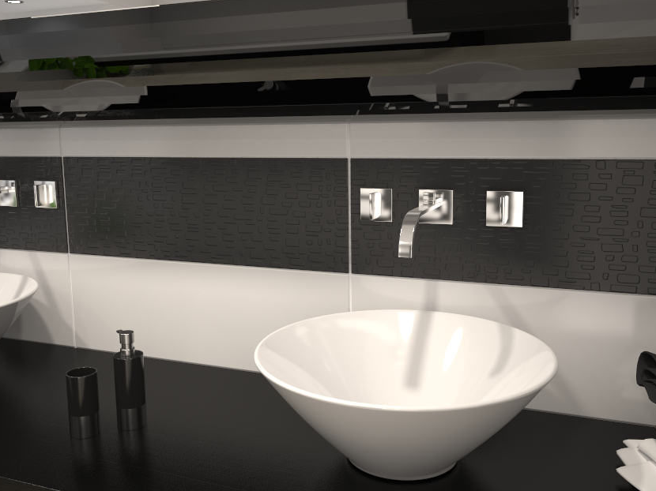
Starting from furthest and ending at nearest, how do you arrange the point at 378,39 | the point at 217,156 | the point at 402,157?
the point at 217,156, the point at 402,157, the point at 378,39

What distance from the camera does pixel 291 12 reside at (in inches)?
53.6

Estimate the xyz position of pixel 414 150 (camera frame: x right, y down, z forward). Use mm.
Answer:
(195, -215, 1579)

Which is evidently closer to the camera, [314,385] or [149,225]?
[314,385]

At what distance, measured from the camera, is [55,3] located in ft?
5.11

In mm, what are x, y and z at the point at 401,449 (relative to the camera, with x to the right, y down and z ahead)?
(120, 333, 1155)

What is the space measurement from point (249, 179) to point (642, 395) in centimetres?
101

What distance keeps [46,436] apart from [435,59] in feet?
3.60

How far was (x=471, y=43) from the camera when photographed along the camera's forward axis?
1265mm

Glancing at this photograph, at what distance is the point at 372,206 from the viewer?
5.21 ft

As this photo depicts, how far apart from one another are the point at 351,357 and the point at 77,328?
931 millimetres

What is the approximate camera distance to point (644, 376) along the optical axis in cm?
135

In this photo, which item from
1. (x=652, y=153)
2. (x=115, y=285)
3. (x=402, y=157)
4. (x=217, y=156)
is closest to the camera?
(x=652, y=153)

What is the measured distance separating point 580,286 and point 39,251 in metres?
1.49

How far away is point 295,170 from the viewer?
169 cm

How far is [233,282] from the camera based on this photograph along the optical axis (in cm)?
181

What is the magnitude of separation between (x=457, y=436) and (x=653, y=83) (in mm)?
689

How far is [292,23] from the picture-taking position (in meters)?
1.37

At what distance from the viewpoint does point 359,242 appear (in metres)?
1.67

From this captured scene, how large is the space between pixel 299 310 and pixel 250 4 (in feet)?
2.45

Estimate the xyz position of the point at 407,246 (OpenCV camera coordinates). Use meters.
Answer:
(0.15, 0.00, 1.35)

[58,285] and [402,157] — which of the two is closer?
[402,157]

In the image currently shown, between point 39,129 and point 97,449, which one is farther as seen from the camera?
point 39,129
